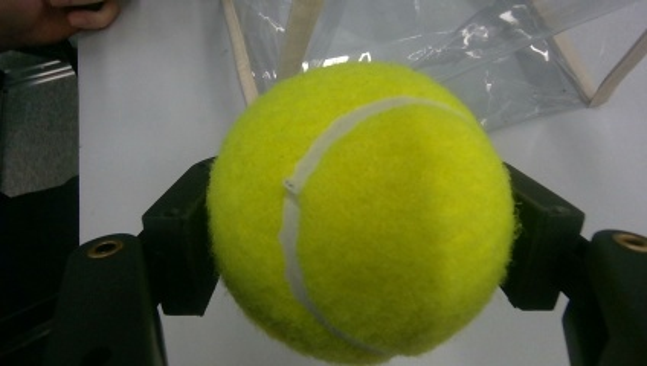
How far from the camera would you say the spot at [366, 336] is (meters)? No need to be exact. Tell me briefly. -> 0.06 m.
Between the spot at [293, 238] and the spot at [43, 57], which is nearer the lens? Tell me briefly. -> The spot at [293, 238] is closer.
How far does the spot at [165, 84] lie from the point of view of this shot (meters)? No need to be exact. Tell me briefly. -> Roughly 0.28 m.
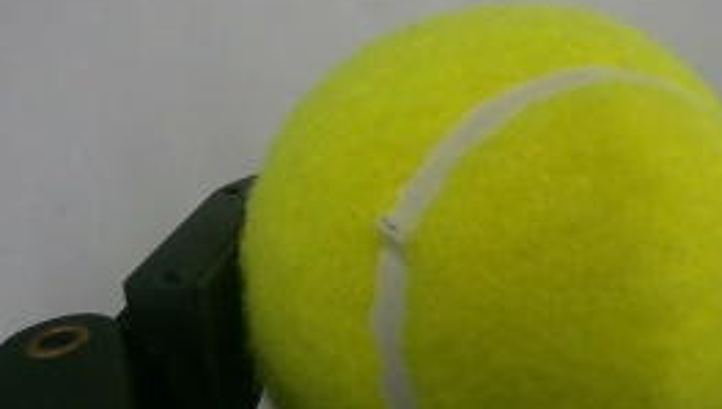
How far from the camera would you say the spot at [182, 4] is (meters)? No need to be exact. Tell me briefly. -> 0.17 m.
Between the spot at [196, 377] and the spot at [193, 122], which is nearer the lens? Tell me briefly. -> The spot at [196, 377] is closer.
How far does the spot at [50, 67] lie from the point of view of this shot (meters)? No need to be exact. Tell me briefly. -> Roughly 0.18 m.
